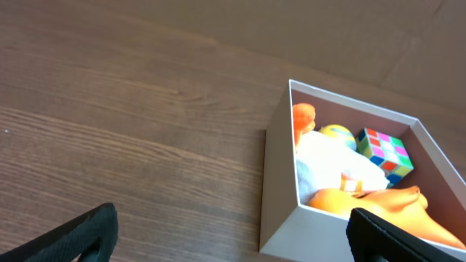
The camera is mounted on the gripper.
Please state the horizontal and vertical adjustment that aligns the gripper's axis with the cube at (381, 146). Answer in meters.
0.199 m right, 0.085 m down

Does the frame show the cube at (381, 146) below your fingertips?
No

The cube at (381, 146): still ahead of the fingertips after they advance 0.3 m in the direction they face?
No

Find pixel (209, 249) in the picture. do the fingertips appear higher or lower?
Higher

